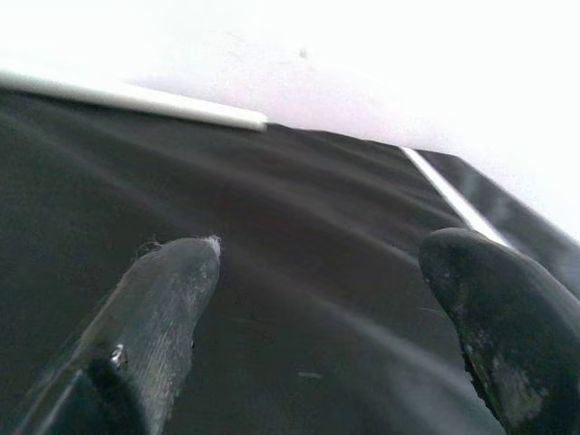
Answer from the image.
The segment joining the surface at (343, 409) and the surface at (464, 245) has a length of 139 mm.
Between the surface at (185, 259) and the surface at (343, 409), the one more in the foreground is the surface at (185, 259).
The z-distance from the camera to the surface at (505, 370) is 67 mm.
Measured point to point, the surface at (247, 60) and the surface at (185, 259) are 497 mm apart.
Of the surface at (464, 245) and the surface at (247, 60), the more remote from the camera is the surface at (247, 60).
